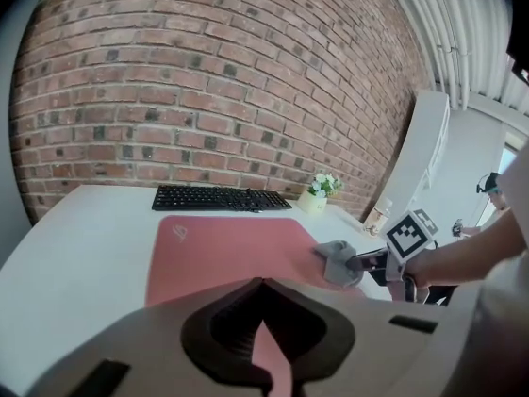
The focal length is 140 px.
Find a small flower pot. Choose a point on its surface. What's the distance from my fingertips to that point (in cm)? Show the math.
Where the fingertips would meet: at (271, 275), depth ~ 11.0 cm
Small flower pot: at (313, 206), depth ~ 55.3 cm
Ahead = object depth - fingertip depth = 55.3 - 11.0 = 44.3 cm
Right of the fingertips ~ 20.2 cm
Down from the fingertips ~ -7.1 cm
Straight-line distance = sqrt(ahead**2 + right**2 + down**2) = sqrt(44.3**2 + 20.2**2 + (-7.1)**2) = 49.2 cm
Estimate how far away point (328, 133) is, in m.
0.57
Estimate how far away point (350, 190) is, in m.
0.87
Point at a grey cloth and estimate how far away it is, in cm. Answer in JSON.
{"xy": [338, 252], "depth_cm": 30.1}
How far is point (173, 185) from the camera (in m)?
0.43
